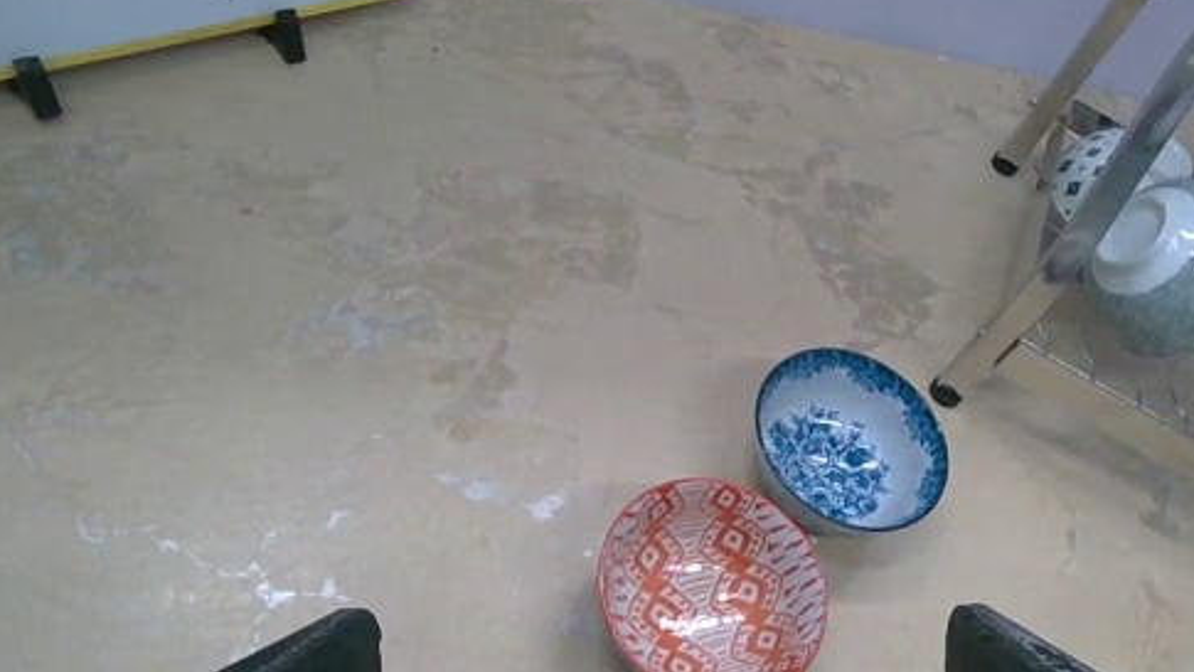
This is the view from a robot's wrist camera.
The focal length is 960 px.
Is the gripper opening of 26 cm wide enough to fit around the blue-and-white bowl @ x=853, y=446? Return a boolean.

True

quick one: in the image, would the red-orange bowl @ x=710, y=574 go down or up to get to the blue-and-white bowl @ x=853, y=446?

up

